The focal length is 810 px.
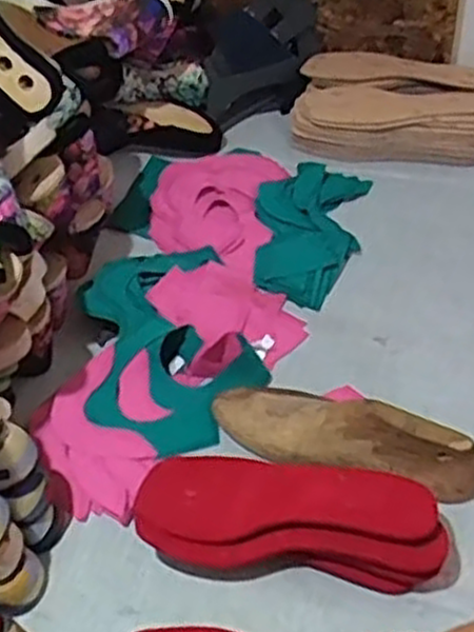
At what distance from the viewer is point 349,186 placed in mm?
1006

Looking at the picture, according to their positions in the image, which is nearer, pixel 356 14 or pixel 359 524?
pixel 359 524

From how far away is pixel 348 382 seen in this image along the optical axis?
82.0 centimetres

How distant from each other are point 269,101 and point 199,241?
27.4cm

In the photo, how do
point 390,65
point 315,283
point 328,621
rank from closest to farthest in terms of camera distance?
point 328,621 < point 315,283 < point 390,65

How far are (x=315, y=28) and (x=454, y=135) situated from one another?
0.844 ft

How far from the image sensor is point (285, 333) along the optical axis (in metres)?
0.869

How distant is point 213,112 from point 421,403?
22.79 inches

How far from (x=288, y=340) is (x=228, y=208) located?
210 millimetres

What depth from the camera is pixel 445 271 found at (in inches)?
35.02

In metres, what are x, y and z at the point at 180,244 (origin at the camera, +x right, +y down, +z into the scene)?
(-0.068, -0.086, 0.972)

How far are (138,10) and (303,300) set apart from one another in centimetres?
39.5

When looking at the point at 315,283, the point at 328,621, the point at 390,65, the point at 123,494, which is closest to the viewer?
the point at 328,621

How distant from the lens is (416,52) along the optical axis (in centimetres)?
111.2

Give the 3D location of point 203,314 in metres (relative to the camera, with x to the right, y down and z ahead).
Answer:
(-0.036, -0.002, 0.868)

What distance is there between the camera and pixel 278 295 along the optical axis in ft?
2.940

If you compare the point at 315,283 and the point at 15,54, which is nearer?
the point at 15,54

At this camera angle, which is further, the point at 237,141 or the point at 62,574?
the point at 237,141

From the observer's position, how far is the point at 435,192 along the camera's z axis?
991 mm

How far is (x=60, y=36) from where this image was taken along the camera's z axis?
0.959 m

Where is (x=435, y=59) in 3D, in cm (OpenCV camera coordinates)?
(27.5, -35.5, 111.1)

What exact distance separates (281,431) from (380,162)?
0.438 m

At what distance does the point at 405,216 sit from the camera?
3.148ft
